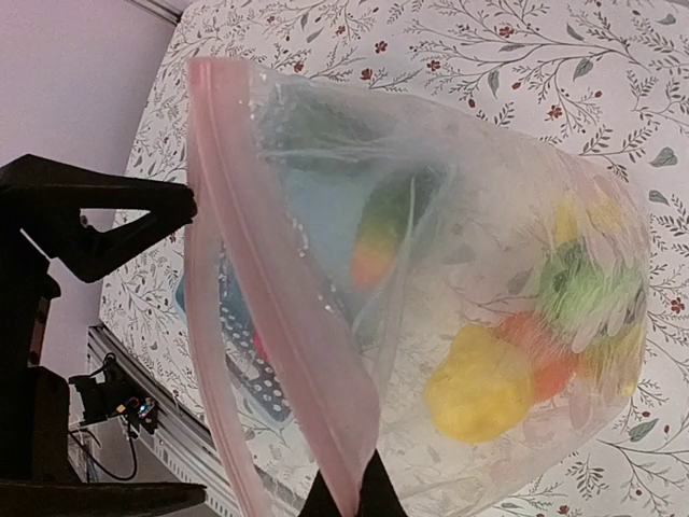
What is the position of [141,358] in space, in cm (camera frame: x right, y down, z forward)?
(-36.9, 18.3, 57.6)

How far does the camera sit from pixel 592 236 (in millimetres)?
233

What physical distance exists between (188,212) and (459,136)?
236mm

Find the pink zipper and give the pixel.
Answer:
(278,323)

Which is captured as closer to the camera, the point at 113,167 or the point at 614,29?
the point at 614,29

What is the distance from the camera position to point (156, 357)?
552 millimetres

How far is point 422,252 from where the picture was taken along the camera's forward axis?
291 millimetres

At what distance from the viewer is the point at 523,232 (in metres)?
0.26

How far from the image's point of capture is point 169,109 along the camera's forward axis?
0.57m

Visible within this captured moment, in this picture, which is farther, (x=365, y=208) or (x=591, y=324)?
(x=365, y=208)

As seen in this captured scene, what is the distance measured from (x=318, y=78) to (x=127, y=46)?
50.2cm

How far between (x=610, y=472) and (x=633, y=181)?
27.3 cm

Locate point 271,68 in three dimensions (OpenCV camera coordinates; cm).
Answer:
(-10.4, -26.2, 45.9)

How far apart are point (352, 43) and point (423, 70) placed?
10.6 centimetres

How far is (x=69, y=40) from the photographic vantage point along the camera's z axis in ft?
1.57

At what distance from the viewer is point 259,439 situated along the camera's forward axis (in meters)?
0.40

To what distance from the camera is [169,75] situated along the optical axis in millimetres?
589

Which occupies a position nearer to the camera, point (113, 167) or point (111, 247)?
point (111, 247)
